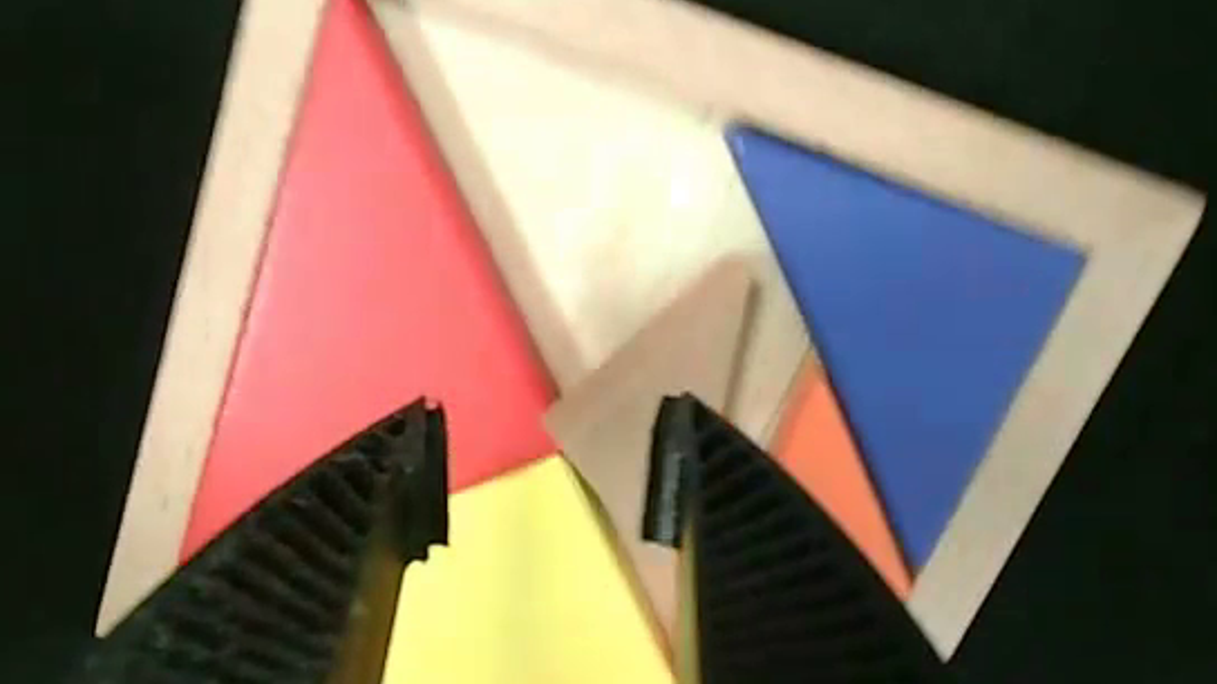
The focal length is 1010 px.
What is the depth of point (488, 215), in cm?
14.3
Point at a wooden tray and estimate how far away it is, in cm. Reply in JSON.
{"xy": [708, 34], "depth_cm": 13.1}
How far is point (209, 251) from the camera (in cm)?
14.5
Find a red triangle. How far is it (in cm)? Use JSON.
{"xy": [361, 318], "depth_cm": 14.5}
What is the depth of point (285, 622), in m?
0.092
